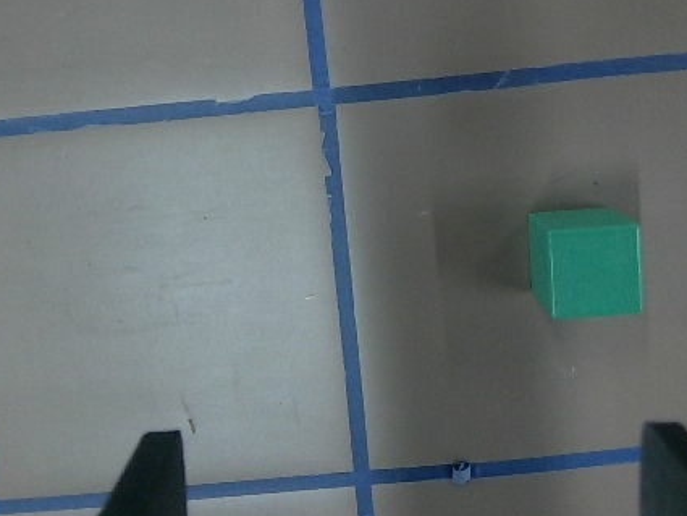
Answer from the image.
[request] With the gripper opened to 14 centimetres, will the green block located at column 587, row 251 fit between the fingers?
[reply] Yes.
